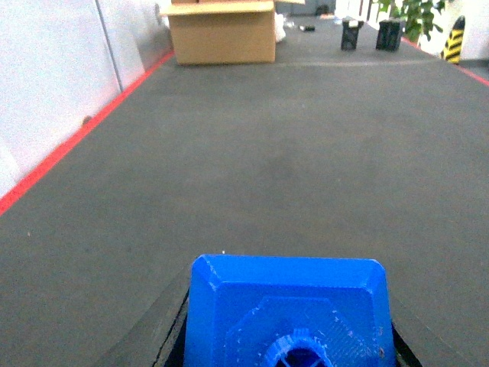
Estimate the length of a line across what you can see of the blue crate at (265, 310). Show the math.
Physical size: about 4.5 cm
Edges: (189, 310), (389, 310)
Apparent size = 389 - 189 = 200 px
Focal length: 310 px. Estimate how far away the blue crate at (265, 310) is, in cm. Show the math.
Depth = focal length * physical size / apparent size = 310 * 4.5 / 200 = 7.0 cm
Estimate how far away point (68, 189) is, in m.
0.632
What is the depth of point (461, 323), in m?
0.363
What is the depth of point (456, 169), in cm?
63.7
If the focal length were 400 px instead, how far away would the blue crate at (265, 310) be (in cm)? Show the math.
Depth = focal length * physical size / apparent size = 400 * 4.5 / 200 = 9.0 cm
